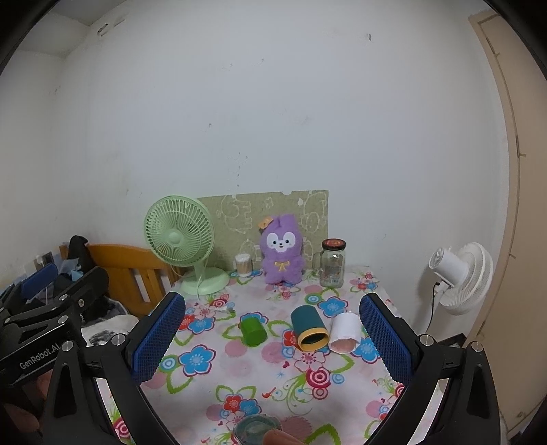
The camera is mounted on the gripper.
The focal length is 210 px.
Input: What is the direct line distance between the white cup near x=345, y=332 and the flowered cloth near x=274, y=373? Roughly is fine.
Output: about 16 centimetres
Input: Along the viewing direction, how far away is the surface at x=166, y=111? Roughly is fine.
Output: about 62 centimetres
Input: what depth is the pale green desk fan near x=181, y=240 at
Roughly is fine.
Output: about 54 centimetres
